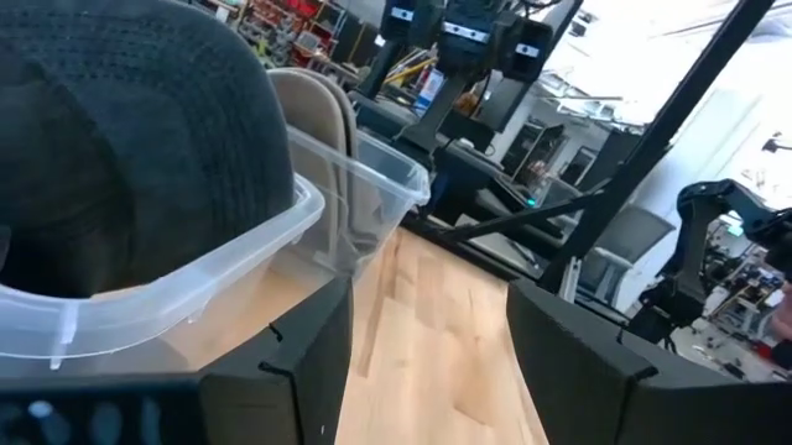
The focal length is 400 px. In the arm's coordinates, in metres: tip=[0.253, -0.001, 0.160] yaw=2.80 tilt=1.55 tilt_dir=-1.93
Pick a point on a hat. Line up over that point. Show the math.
Hat: pixel (146, 165)
Where the gripper would land: below the picture
Gap right in the picture ~ -0.114 m
Gap up in the picture ~ 0.073 m
Picture right, in the arm's axes = (cos(yaw), sin(yaw)) = (cos(2.80), sin(2.80)) = (-0.942, 0.335)
Picture up, in the arm's axes = (-sin(yaw), cos(yaw)) = (-0.335, -0.942)
Move = gap right * picture right + gap up * picture up = -0.114 * (-0.942, 0.335) + 0.073 * (-0.335, -0.942) = (0.083, -0.107) m
New position = tip + move = (0.253, -0.001) + (0.083, -0.107) = (0.336, -0.108) m
Length of the move = sqrt(0.083**2 + (-0.107)**2) = 0.135 m
Lined up before the move (within 0.02 m)? 0.135 >= 0.02, so no
